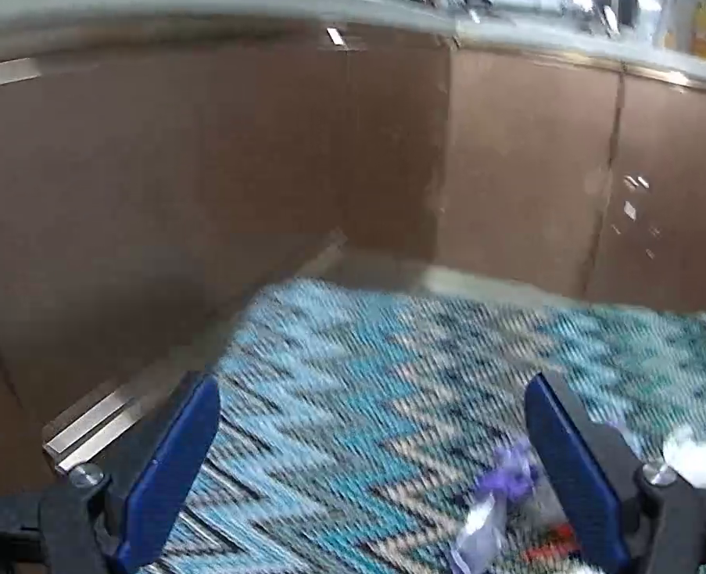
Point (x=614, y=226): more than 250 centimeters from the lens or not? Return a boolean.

false

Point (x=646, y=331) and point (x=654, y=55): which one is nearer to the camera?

point (x=646, y=331)

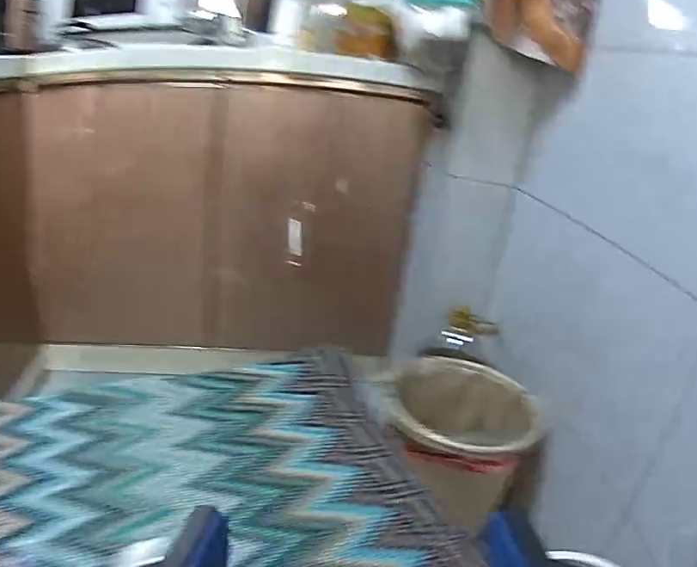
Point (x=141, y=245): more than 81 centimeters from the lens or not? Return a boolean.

true

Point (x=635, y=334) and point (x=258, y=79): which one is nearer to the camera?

point (x=635, y=334)

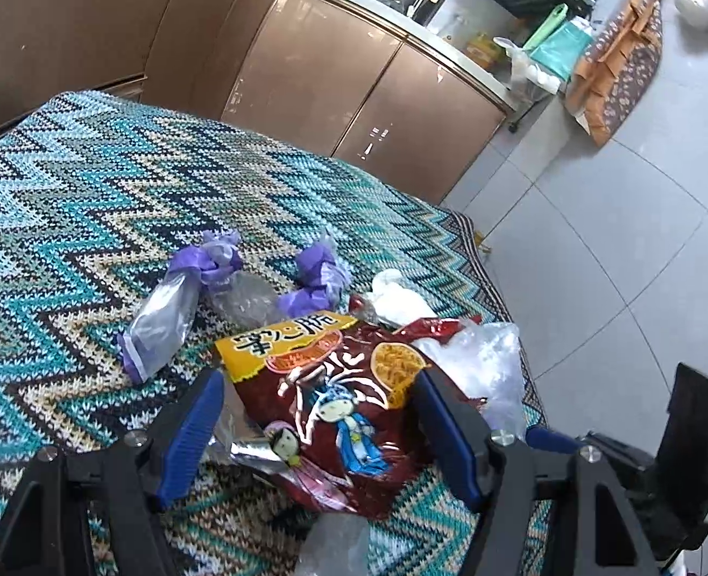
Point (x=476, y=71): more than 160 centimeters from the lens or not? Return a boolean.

false

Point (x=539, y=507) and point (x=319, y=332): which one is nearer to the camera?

point (x=319, y=332)

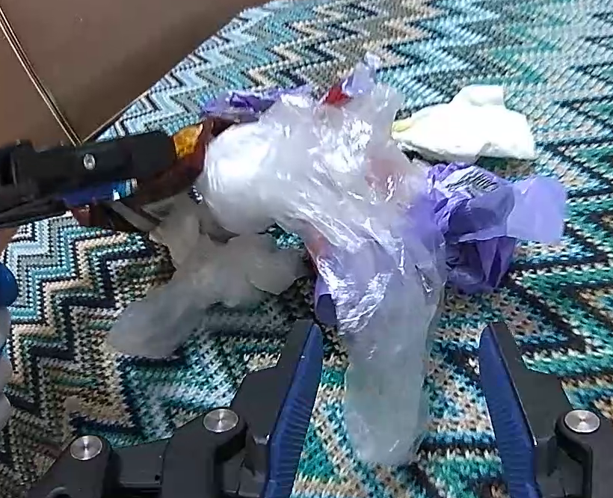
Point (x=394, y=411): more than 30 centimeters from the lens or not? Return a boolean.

false

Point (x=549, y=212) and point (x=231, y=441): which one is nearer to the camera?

point (x=231, y=441)

